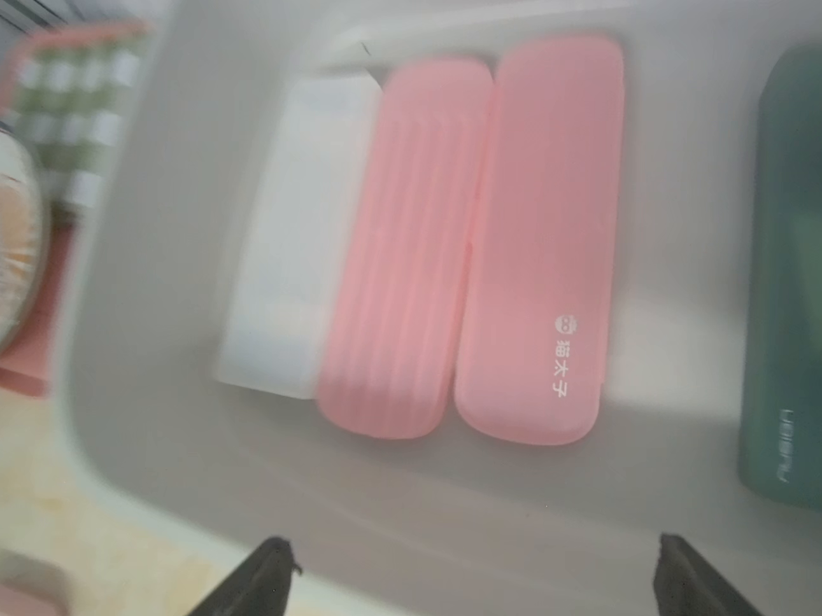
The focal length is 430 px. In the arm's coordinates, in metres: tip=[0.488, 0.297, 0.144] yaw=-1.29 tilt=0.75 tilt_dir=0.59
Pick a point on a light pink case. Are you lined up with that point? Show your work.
Light pink case: at (531, 351)
Going straight down, the gripper lands at: (546, 470)
Error right in the image ≈ -0.004 m
Error up in the image ≈ 0.053 m
Image right, in the arm's axes = (cos(yaw), sin(yaw)) = (cos(-1.29), sin(-1.29)) = (0.277, -0.961)
Image up, in the arm's axes = (-sin(yaw), cos(yaw)) = (0.961, 0.277)
Move = error right × image right + error up × image up = -0.004 × (0.277, -0.961) + 0.053 × (0.961, 0.277) = (0.050, 0.019) m
New position = tip + move = (0.488, 0.297) + (0.050, 0.019) = (0.538, 0.316) m
Distance to move = √(0.050² + 0.019²) = 0.053 m
Lined up (within 0.02 m)? 0.053 ≥ 0.02, so no
